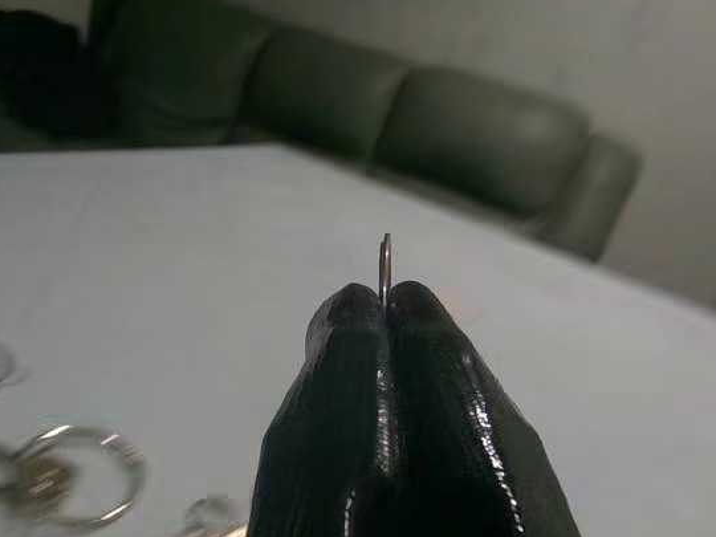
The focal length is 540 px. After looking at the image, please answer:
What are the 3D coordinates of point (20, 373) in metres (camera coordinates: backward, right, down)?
(-0.210, -0.138, 0.043)

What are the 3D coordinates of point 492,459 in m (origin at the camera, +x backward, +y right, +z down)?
(-0.061, 0.015, 0.022)

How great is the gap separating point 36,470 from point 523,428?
0.17 meters

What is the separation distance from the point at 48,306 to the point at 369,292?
9.06 inches

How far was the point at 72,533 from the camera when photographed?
158mm

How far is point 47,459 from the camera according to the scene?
17.7cm

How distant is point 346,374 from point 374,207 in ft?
2.08

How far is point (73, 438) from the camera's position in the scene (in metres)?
0.19

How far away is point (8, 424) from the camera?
0.18m

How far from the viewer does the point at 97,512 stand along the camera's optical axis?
0.17 meters

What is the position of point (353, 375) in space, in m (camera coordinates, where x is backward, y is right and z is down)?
(-0.065, -0.001, 0.013)

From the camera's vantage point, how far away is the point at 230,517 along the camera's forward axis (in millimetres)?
181

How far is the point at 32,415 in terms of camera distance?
19.2cm

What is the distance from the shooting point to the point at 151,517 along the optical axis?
172 millimetres

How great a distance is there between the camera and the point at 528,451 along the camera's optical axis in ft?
0.21

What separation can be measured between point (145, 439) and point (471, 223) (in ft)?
2.00

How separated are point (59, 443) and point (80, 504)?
0.093 feet

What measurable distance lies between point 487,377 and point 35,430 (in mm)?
183
